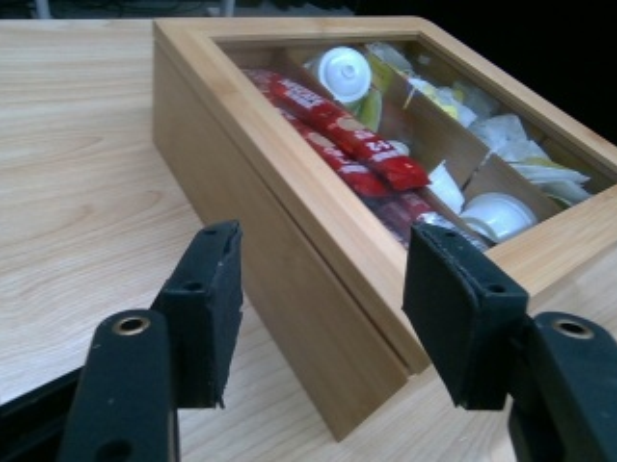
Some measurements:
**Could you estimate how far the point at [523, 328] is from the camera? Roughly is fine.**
3 in

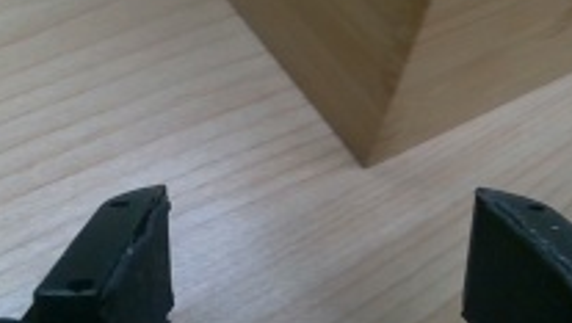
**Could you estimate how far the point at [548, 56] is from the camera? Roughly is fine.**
6 in

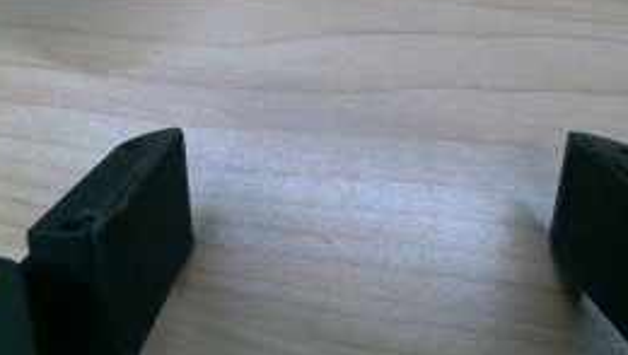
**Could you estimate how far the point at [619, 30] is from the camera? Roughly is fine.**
5 in

